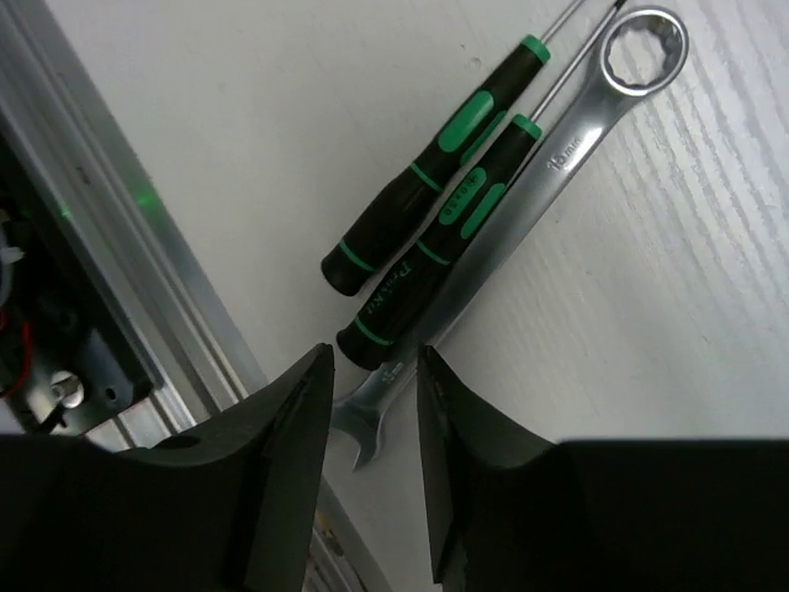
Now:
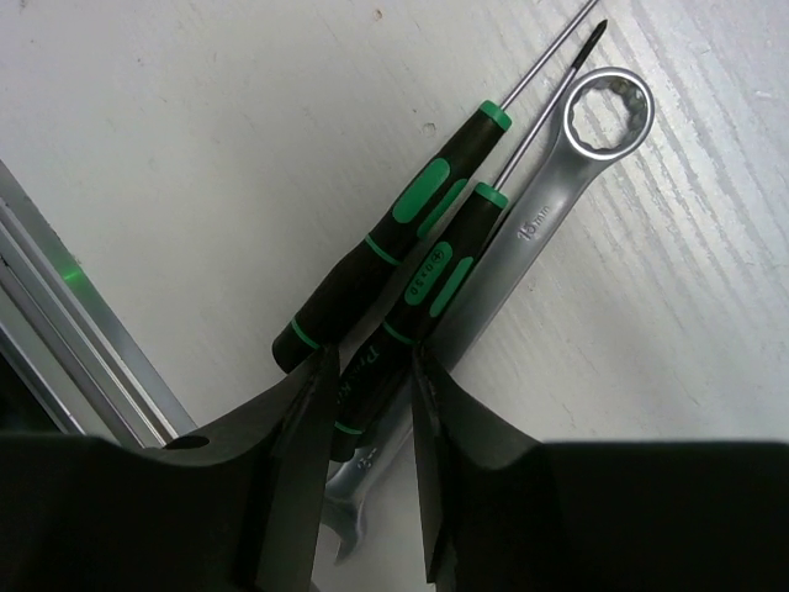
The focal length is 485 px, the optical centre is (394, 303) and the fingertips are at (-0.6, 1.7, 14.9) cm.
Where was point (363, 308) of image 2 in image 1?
[405, 232]
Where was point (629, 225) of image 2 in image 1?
[655, 163]
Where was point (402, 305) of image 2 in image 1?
[435, 224]
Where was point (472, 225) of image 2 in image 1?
[507, 151]
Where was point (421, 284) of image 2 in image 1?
[454, 205]
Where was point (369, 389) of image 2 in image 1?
[398, 303]
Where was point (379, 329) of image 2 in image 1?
[413, 247]
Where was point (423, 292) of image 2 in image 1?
[456, 213]
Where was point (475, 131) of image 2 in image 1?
[516, 64]
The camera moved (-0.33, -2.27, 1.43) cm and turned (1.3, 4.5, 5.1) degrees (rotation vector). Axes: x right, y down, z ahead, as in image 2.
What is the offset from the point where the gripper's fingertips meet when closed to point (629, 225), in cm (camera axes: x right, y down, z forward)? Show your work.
In image 1: (655, 163)
Lens distortion: small
With the camera's turn undone = (655, 163) rotated by (-1.3, -4.5, -5.1) degrees = (594, 160)
Shift in y = 160 - 225 = -65 px
Pixels from centre = 160 - 303 = -143 px
Depth = (focal length * move down - pixels from centre * move ahead) / shift = (485 * (-2.27) - (-143) * 1.43) / (-65) = (-1100.95 - (-204.49)) / (-65) = -896.46 / (-65) = 13.8 cm
Right of the camera = (x - centre x) * depth / focal length = (629 - 394) * 13.8 / 485 = 6.7 cm
Down from the camera = (y - centre y) * depth / focal length = (225 - 303) * 13.8 / 485 = -2.2 cm
From the fingertips = (right, down, depth) - fingertips = (6.7, -2.2, 13.8) - (-0.6, 1.7, 14.9) = (7.3, -3.9, -1.1) cm
Would closing now pinch that exact spot? no
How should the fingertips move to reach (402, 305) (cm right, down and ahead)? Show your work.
In image 1: (435, 224)
Lens distortion: small
With the camera's turn undone = (435, 224) rotated by (-1.3, -4.5, -5.1) degrees = (390, 234)
Shift in y = 234 - 305 = -71 px
Pixels from centre = 234 - 303 = -69 px
Depth = (focal length * move down - pixels from centre * move ahead) / shift = (485 * (-2.27) - (-69) * 1.43) / (-71) = (-1100.95 - (-98.67)) / (-71) = -1002.28 / (-71) = 14.1 cm
Right of the camera = (x - centre x) * depth / focal length = (402 - 394) * 14.1 / 485 = 0.2 cm
Down from the camera = (y - centre y) * depth / focal length = (305 - 303) * 14.1 / 485 = 0.1 cm
From the fingertips = (right, down, depth) - fingertips = (0.2, 0.1, 14.1) - (-0.6, 1.7, 14.9) = (0.8, -1.6, -0.8) cm
Would closing now pinch that exact spot? maybe
